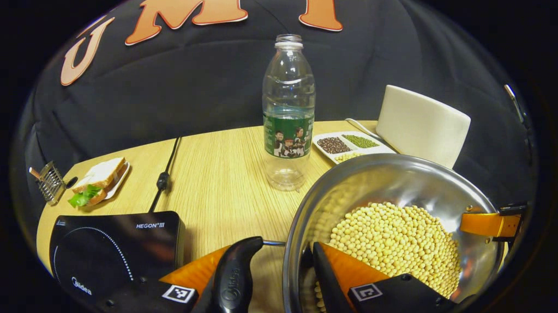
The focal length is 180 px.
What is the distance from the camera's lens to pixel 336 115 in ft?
1.971

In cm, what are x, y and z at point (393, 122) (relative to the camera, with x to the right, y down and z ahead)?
(27.5, -10.0, 34.8)

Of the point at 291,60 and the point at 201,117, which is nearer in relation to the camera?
the point at 291,60

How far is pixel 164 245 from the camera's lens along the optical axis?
0.106 metres

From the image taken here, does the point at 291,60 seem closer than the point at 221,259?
No

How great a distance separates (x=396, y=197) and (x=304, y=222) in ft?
0.453

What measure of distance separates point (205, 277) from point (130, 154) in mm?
446

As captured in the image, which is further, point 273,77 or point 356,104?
point 356,104

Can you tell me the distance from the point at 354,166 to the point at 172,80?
1.648ft

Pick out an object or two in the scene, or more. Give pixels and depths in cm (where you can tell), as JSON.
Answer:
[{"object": "small wire rack", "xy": [49, 180]}, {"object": "steel pot", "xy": [401, 183], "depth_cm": 16.3}, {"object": "plate", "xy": [119, 182]}, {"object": "black induction cooktop", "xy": [112, 248]}, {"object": "black handle", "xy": [233, 292], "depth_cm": 5.6}, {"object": "clear bottle", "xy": [288, 114]}]

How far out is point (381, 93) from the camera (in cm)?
59.7

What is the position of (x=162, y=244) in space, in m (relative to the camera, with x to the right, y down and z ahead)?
(-0.101, 0.084, 0.107)

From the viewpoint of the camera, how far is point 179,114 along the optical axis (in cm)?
44.6

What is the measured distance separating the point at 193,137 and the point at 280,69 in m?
0.327

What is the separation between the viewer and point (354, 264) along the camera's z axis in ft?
0.260

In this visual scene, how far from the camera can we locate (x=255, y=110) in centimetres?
50.6

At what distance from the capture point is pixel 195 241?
0.500 feet

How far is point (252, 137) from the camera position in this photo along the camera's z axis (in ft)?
1.259
